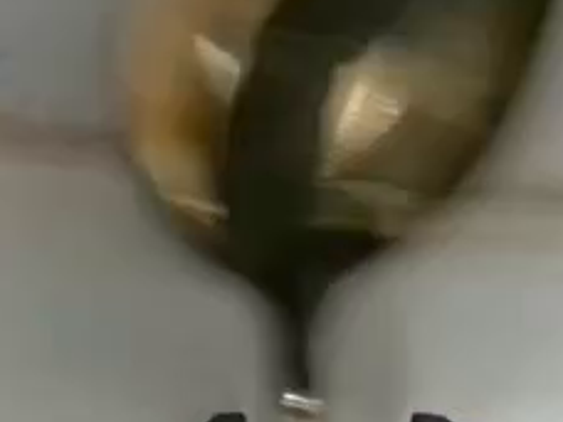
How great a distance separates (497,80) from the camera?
87mm

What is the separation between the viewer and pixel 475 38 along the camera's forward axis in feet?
0.280

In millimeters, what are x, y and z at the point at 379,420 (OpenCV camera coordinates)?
(14, 30, 110)

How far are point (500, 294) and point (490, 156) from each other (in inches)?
0.86

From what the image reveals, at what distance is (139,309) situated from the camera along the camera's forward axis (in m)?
0.099

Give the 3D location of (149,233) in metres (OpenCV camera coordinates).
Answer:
(-0.015, 0.003, 0.093)

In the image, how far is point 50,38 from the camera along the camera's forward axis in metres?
0.086

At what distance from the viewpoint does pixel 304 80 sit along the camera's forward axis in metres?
0.085

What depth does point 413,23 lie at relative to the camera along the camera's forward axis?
3.30 inches

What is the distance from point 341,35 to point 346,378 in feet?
0.153

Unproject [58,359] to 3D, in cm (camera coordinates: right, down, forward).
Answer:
(-2.9, 1.9, 10.0)

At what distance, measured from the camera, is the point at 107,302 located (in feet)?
0.321

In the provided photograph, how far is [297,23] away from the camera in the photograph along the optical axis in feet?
0.271

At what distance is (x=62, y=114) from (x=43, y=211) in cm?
1.2

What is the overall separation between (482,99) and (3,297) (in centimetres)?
6.0

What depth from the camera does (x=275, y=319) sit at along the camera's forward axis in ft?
0.328
